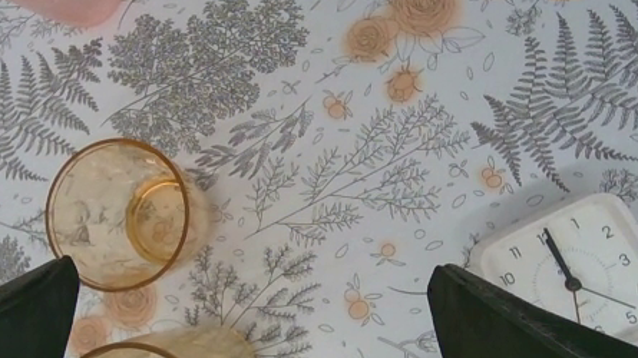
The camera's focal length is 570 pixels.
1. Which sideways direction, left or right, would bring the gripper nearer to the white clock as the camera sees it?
Right
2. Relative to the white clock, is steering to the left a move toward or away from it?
Away from
